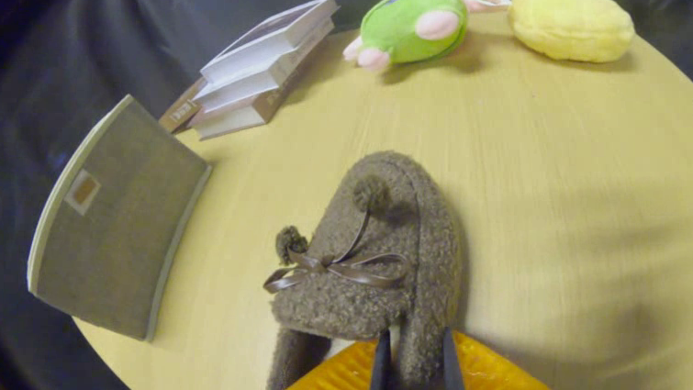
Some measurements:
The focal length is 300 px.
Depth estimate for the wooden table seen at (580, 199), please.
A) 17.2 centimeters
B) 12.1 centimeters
A
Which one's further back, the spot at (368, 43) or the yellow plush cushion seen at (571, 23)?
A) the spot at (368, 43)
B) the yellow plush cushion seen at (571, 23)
A
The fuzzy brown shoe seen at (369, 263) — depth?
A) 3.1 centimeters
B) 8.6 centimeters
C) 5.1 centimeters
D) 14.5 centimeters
D
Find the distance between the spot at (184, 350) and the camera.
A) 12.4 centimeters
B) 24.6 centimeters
B
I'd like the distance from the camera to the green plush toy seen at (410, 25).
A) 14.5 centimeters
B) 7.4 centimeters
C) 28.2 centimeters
C
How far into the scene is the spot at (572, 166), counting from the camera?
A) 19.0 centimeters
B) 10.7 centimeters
A
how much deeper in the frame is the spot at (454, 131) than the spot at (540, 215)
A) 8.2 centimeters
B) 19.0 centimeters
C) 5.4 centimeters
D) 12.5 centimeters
A
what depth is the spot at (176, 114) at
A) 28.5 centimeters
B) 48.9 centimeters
B
